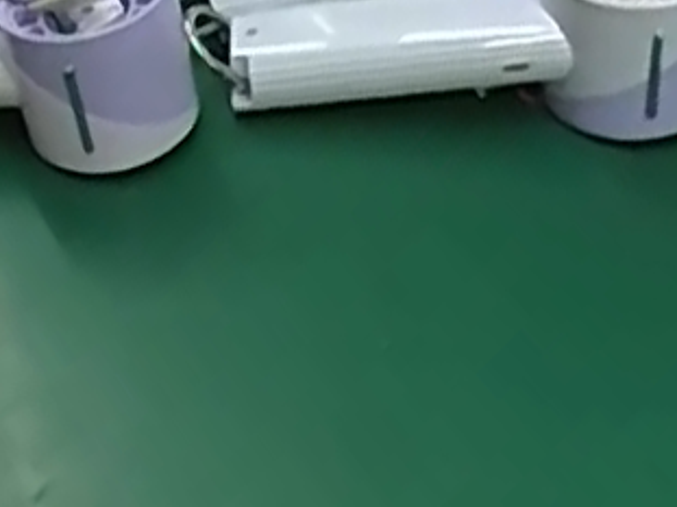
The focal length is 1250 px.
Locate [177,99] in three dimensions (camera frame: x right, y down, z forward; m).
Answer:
(-0.056, -0.054, 0.432)

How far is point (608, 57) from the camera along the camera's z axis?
441 millimetres

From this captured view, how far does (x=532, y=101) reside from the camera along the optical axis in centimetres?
47.8

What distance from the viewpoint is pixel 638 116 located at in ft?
1.482

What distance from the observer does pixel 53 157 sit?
1.429ft

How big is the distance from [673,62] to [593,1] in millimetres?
33

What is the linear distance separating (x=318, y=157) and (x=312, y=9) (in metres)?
0.057

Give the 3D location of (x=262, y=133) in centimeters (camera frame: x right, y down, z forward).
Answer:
(-2.8, -4.4, 46.4)

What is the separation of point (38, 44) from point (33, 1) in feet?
0.081

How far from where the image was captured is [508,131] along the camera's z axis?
47.2 cm

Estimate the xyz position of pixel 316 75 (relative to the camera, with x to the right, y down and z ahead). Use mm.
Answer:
(-8, -64, 455)

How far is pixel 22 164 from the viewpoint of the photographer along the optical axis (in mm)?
442

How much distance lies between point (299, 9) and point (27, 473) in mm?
204

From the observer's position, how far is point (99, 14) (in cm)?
41.5

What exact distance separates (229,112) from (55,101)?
0.257ft

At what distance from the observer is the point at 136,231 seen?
427 millimetres

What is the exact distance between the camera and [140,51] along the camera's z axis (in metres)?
0.410

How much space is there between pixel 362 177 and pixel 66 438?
0.491 feet

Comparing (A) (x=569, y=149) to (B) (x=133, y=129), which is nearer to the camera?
(B) (x=133, y=129)
